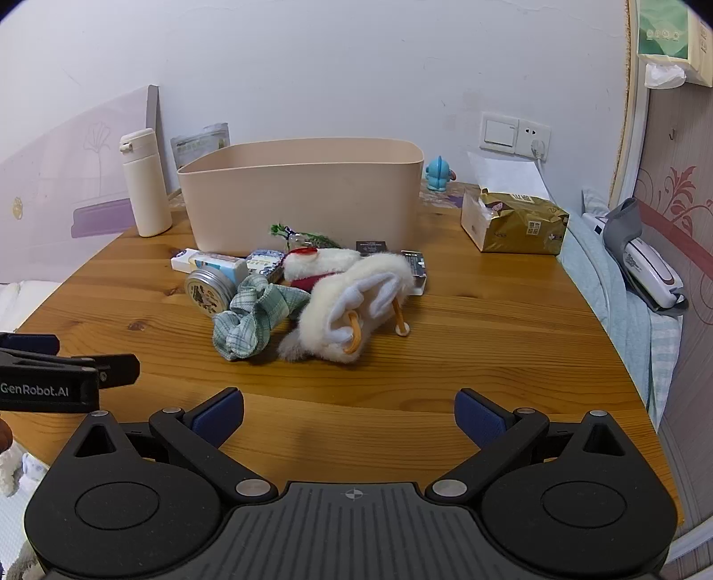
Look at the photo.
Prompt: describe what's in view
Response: A black gripper faces a wooden table with a pile of small items, including fluffy and checked fabric pieces, in front of a beige bin, with a cream bottle and a gold pack of tissues nearby.

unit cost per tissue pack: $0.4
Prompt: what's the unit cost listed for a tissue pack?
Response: $0.4

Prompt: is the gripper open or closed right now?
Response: Open, jaws apart

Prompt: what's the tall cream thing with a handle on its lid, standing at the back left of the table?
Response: It looks like a flask or insulated bottle.

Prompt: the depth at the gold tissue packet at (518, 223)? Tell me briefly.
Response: The camera is separated from the gold tissue packet at (518, 223) by 0.38 m.

